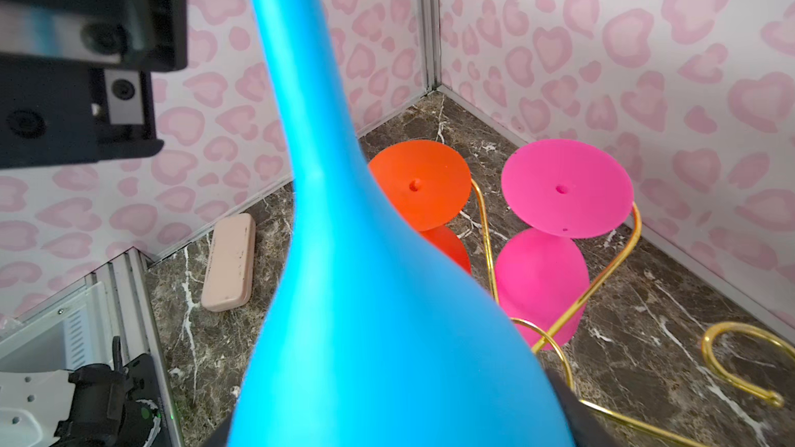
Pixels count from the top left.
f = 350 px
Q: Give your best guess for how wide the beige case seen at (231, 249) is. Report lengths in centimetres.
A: About 7.8 centimetres, judging by the image.
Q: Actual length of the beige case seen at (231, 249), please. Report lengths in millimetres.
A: around 165 millimetres
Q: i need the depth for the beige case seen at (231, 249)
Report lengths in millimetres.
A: I'd say 600 millimetres.
